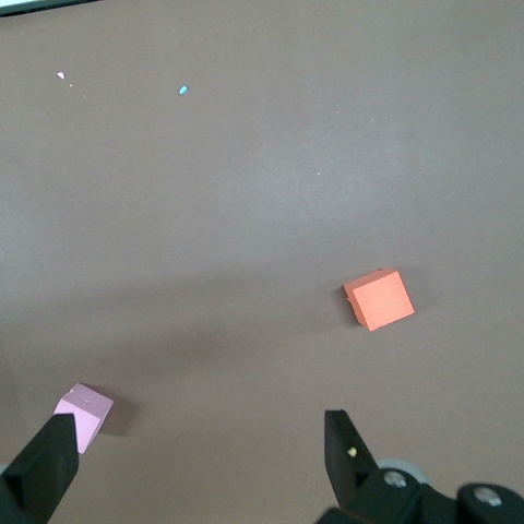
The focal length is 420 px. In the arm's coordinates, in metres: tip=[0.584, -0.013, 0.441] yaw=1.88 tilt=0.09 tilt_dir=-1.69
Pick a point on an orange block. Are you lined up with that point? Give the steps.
Orange block: at (378, 297)
Spot straight below the gripper: (245, 281)
Offset right in the image ≈ 0.172 m
Offset up in the image ≈ -0.015 m
Image right, in the arm's axes = (cos(yaw), sin(yaw)) = (cos(1.88), sin(1.88)) = (-0.304, 0.953)
Image up, in the arm's axes = (-sin(yaw), cos(yaw)) = (-0.953, -0.304)
Move = offset right * image right + offset up * image up = 0.172 * (-0.304, 0.953) + (-0.015) * (-0.953, -0.304) = (-0.038, 0.168) m
Goal = tip + move = (0.584, -0.013) + (-0.038, 0.168) = (0.546, 0.155) m
Length of the move = sqrt((-0.038)^2 + 0.168^2) = 0.172 m
Lined up (within 0.02 m)? 0.172 >= 0.02, so no
